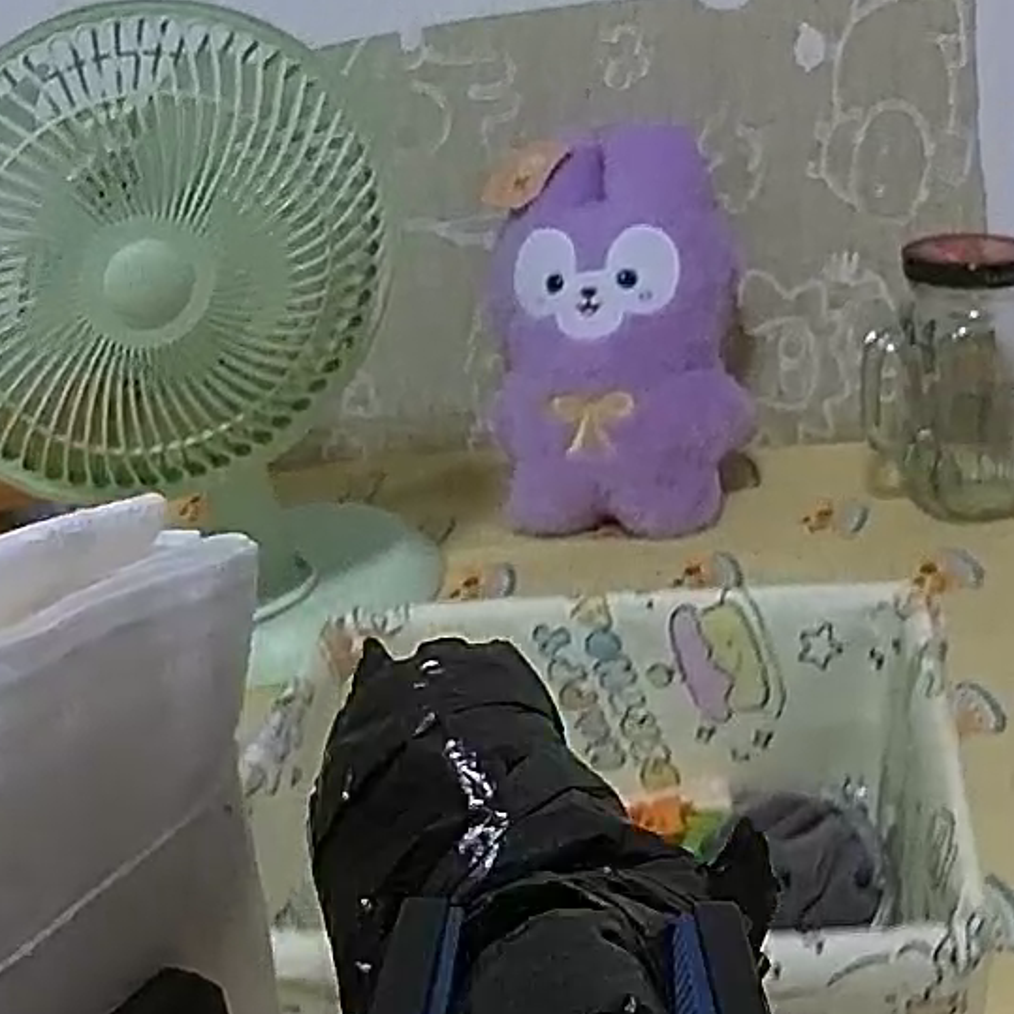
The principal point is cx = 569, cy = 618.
Prompt: What is the 3D position of the green desk fan relative to the camera, given as x, y, z in inches with axes x forward, y left, z up?
Response: (15.9, 6.3, 5.4)

Prompt: With the camera at the origin and axes x forward, y left, z up, what are the coordinates of the purple plush bunny in inches?
Response: (22.8, -1.2, 6.2)

